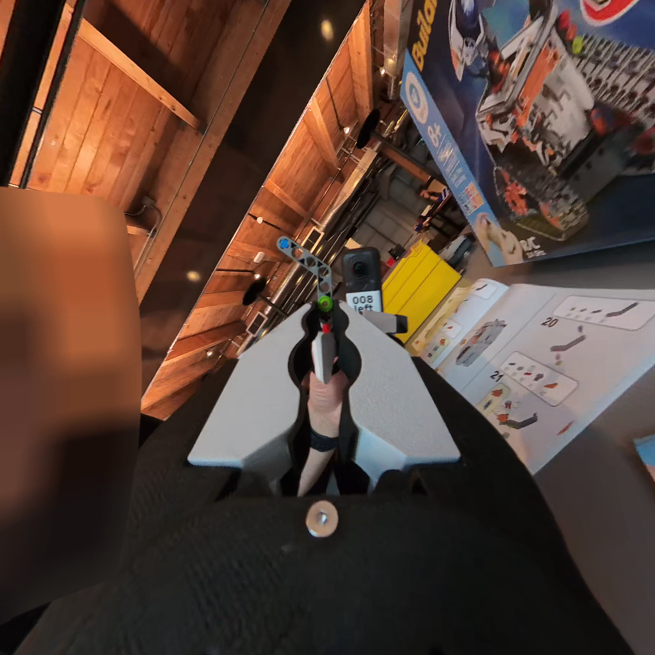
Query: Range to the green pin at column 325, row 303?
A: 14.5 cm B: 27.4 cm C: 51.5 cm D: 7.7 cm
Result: A
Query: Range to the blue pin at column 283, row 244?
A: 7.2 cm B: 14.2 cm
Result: B
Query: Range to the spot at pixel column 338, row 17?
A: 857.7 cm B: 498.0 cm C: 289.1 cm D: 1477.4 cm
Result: C
